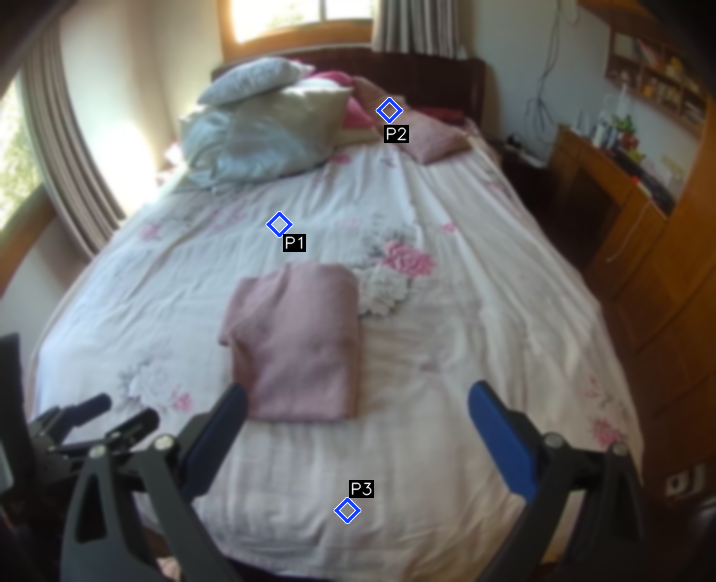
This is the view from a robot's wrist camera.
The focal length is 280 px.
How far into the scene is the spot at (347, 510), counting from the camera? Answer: 32.0 centimetres
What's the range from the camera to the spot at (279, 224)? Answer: 71.9 centimetres
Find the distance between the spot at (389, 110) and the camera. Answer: 110.6 centimetres
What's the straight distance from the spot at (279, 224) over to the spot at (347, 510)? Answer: 68.5 centimetres
